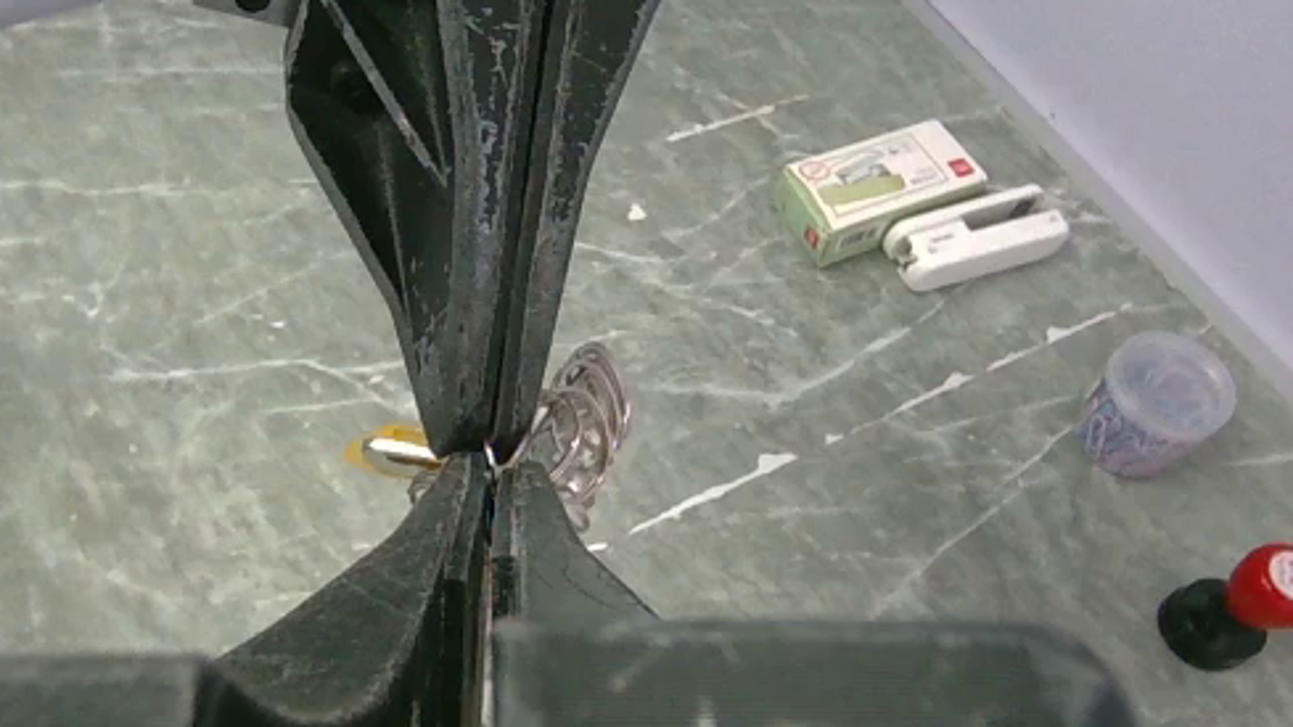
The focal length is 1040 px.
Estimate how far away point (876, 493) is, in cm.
54.1
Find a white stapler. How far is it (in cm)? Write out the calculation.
Pixel: (1000, 231)
Edge pixels: (965, 201), (987, 274)
Apparent size = sqrt((987 - 965)**2 + (274 - 201)**2) = 76 px
Physical size ~ 4.5 cm
Depth = focal length * physical size / apparent size = 1040 * 4.5 / 76 = 61.6 cm
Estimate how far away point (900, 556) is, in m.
0.522
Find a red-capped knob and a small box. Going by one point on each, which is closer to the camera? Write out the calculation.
Red-capped knob: pixel (1281, 588), depth ~ 44.0 cm
Small box: pixel (847, 196), depth ~ 59.9 cm
Depths: 44.0 < 59.9
Closer: red-capped knob
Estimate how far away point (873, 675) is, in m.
0.034
